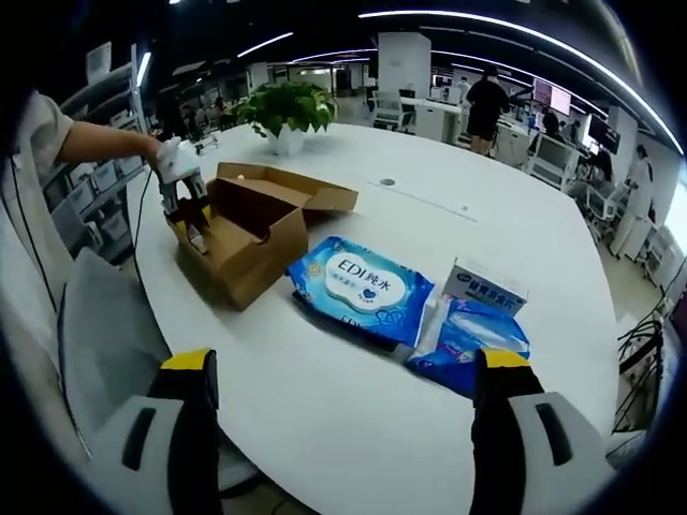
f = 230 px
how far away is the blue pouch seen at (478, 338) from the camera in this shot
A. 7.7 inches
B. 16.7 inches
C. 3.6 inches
A.
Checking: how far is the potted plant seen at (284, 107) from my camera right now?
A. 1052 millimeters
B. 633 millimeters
B.
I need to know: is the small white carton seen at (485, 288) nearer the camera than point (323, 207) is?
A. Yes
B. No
A.
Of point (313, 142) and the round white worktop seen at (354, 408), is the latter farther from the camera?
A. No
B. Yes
A.
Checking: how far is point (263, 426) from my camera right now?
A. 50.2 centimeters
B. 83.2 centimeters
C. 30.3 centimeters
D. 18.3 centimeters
D.
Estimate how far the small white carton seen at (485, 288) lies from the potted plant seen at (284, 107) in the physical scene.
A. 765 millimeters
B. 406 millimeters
A.
